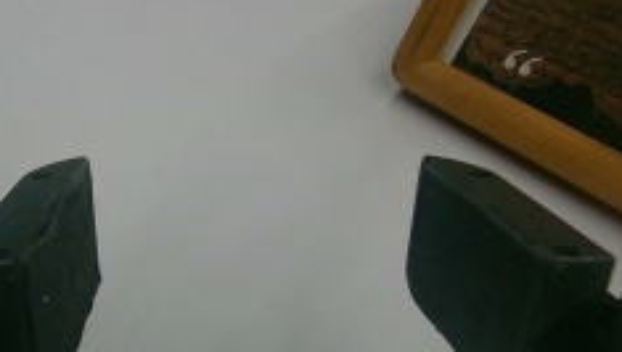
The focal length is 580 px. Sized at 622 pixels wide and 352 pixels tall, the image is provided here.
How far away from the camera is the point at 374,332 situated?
17.0cm

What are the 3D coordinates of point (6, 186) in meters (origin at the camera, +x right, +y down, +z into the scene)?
(-0.104, 0.003, 0.183)

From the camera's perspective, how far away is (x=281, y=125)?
0.23m

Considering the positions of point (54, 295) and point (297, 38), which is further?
point (297, 38)

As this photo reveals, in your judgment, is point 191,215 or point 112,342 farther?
point 191,215

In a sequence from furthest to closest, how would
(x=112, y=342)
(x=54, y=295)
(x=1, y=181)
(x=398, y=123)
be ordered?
1. (x=398, y=123)
2. (x=1, y=181)
3. (x=112, y=342)
4. (x=54, y=295)

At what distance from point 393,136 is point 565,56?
0.06 m

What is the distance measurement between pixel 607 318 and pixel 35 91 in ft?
0.68

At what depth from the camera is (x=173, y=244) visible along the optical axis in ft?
0.59

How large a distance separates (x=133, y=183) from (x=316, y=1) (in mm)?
146

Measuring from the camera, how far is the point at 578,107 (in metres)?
0.22

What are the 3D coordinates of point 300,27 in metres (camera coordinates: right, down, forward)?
(-0.006, -0.068, 0.274)

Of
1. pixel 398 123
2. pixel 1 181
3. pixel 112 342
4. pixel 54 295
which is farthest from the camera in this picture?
pixel 398 123

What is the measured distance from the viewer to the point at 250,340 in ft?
0.53

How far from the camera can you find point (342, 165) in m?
0.22

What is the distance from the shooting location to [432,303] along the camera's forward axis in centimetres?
10.4

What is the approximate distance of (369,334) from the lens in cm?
16.9

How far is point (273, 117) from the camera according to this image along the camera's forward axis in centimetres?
22.9

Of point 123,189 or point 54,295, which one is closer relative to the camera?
point 54,295

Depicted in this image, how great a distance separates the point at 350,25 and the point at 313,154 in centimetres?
9.1

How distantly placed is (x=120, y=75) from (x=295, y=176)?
0.09 meters

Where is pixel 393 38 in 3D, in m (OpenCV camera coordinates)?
(0.036, -0.063, 0.281)

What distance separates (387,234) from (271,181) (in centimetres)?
4.4
